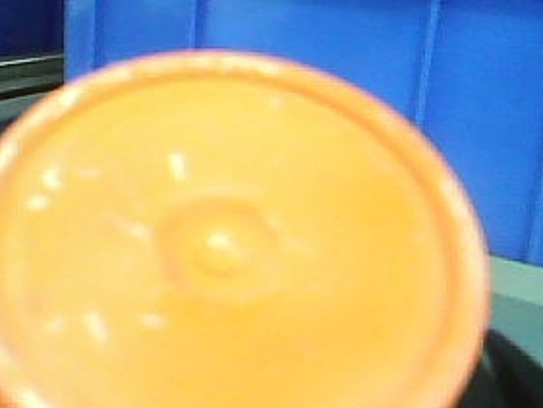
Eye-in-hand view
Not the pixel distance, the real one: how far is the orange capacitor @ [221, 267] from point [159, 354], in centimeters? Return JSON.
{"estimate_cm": 1.0}
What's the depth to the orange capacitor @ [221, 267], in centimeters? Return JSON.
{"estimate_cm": 8.8}
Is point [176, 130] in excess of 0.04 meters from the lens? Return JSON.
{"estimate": true}
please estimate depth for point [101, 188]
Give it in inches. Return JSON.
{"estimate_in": 3.6}
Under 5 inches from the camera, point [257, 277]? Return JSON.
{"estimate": true}
